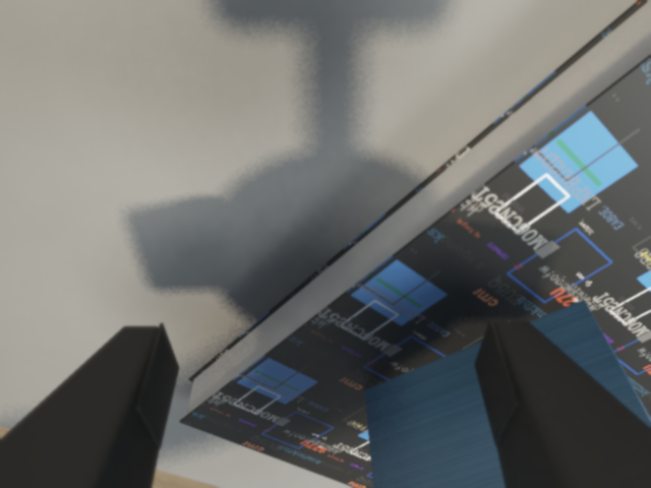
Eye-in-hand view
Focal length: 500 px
Is the book to the gripper's left or to its right?
right
Q: lateral offset of the block from the end effector's fingertips. (Unit: metres)
right 0.040 meters
can u tell if the surface at <112, 125> is left or right of gripper
left
